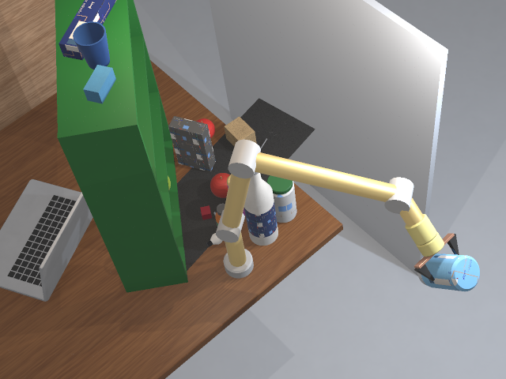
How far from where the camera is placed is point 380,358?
2890 mm

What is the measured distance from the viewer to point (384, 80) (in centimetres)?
243.0

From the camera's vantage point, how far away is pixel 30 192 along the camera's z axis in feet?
8.26

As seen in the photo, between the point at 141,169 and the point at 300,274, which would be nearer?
the point at 141,169

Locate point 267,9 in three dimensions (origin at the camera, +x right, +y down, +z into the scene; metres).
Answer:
(0.043, -0.530, 2.704)

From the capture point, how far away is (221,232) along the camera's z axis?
2151mm

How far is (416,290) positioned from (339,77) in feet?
2.67

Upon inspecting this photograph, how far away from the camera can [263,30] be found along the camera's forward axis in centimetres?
280.8

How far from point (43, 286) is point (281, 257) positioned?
0.59 m

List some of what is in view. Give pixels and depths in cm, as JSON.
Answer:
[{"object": "cup", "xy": [92, 43], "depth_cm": 181.3}, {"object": "jar", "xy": [283, 198], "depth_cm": 229.8}]

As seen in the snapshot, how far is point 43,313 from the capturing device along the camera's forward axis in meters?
2.31

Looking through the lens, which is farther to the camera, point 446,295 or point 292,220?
point 446,295

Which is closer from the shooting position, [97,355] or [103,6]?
[103,6]

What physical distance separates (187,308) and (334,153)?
895 mm

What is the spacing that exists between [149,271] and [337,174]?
56.7cm

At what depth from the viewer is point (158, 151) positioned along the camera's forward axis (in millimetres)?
2286

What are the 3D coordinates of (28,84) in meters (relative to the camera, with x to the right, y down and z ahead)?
(-0.645, -0.300, 2.632)

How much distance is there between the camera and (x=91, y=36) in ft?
6.14
